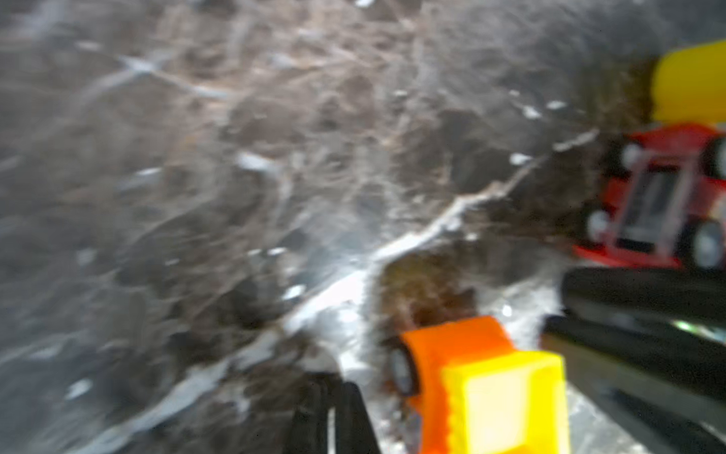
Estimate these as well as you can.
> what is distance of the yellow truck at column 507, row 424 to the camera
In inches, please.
3.5 inches from the camera.
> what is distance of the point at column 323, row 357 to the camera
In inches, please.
Looks like 3.9 inches.
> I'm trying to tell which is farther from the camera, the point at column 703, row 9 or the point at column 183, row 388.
My answer is the point at column 703, row 9.
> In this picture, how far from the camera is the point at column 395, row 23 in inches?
About 3.4 inches.
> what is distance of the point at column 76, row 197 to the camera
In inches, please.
Somewhere near 2.7 inches.
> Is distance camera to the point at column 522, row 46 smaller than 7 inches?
Yes
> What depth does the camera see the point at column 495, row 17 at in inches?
Close to 3.8 inches.
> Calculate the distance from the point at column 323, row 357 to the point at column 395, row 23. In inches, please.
Around 3.4 inches, point to point.
